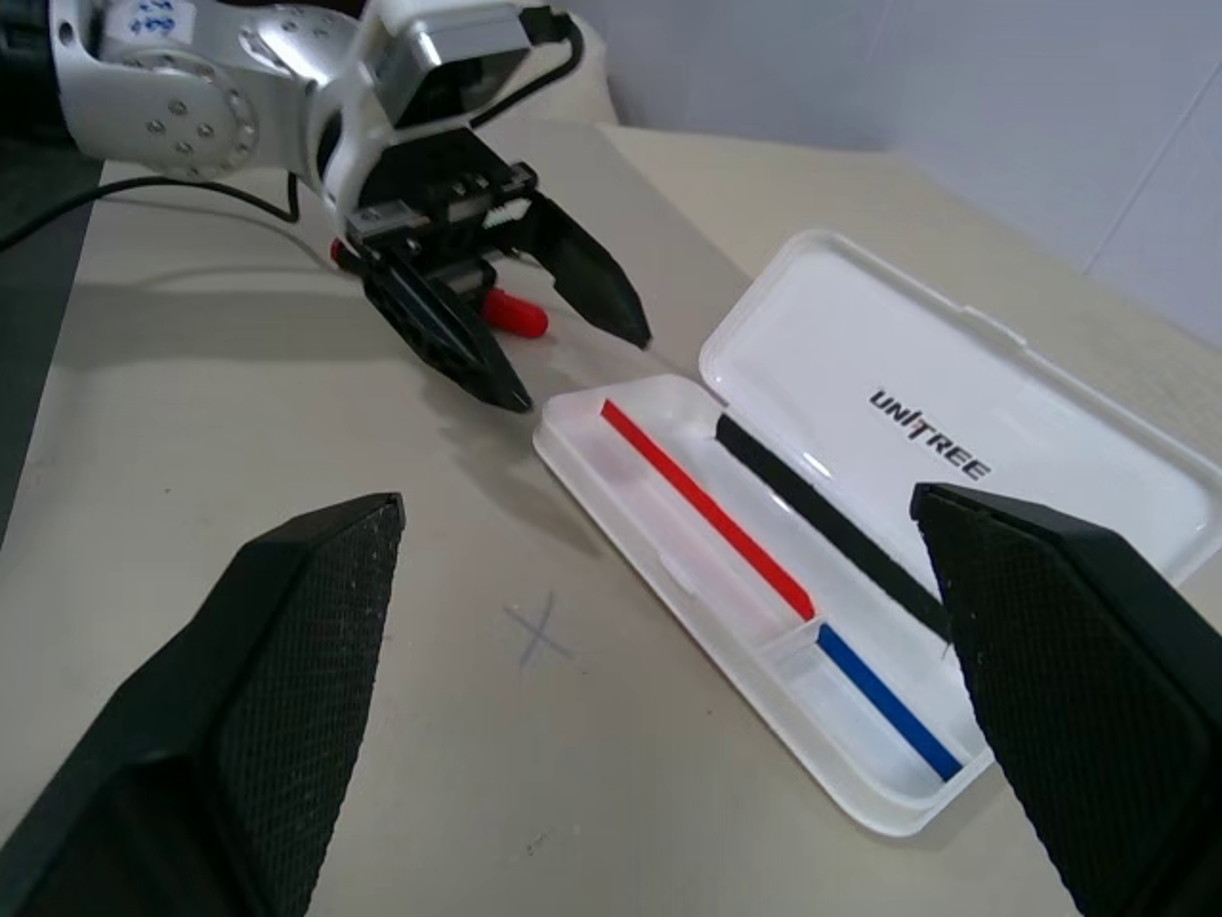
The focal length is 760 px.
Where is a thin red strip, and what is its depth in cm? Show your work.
Pixel: (703, 511)
Edges: (603, 404), (814, 615)
Size in the image = sqrt((814 - 603)^2 + (615 - 404)^2) = 298 px
Real size: about 12.8 cm
Distance from the camera = focal length * real size / size in the image = 760 * 12.8 / 298 = 32.6 cm
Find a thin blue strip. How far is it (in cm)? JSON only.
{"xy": [888, 711], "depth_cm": 25.3}
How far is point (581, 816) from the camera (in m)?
0.212
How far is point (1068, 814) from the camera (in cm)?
7.0
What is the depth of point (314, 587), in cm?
7.3
